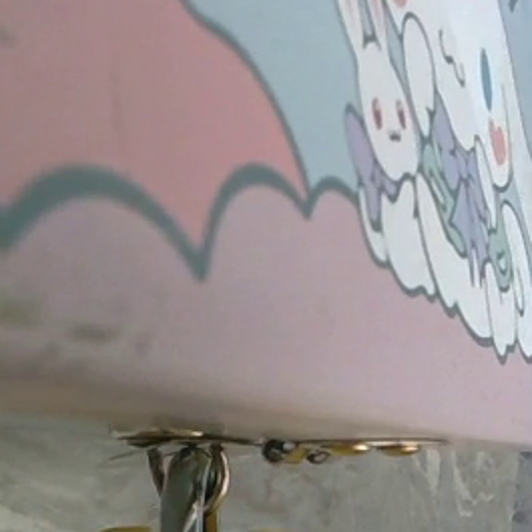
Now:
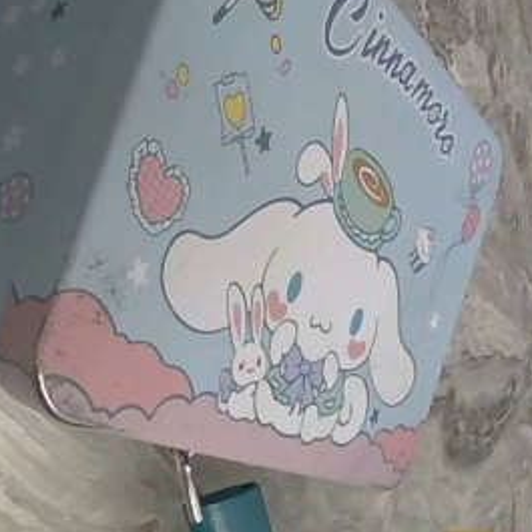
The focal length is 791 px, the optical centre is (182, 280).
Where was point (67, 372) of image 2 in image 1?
moved
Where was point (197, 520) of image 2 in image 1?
moved
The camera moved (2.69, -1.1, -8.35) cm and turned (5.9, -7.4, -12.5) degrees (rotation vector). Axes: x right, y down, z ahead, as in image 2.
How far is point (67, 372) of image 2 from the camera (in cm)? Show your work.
Same point in image 1: it moved, so can't triangulate
Depth ≈ 15.2 cm
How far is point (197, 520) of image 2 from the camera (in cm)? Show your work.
Same point in image 1: it moved, so can't triangulate
Depth ≈ 23.8 cm
